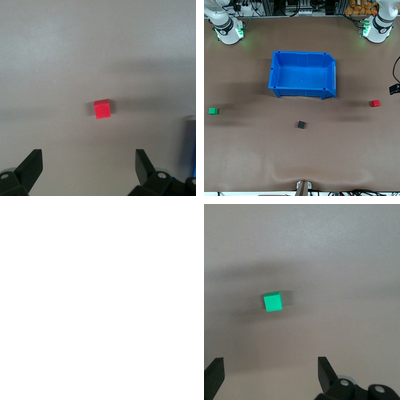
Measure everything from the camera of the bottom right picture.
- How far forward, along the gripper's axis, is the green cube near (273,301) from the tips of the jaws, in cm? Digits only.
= 19.3
